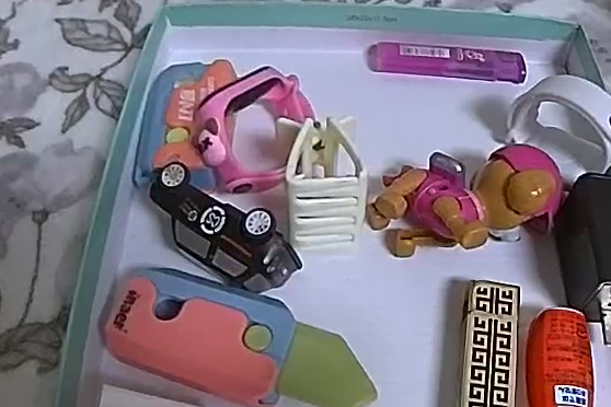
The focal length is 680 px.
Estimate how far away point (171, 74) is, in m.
0.312
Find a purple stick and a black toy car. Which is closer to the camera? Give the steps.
Purple stick: at (448, 59), depth: about 34.6 cm
Black toy car: at (223, 232), depth: about 25.3 cm
Depths: 25.3 < 34.6
Closer to the camera: black toy car
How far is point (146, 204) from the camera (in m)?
0.292
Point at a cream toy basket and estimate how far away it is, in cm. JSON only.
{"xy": [324, 194], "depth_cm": 25.3}
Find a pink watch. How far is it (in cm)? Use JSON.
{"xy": [251, 128], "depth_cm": 32.1}
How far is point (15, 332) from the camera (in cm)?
25.5
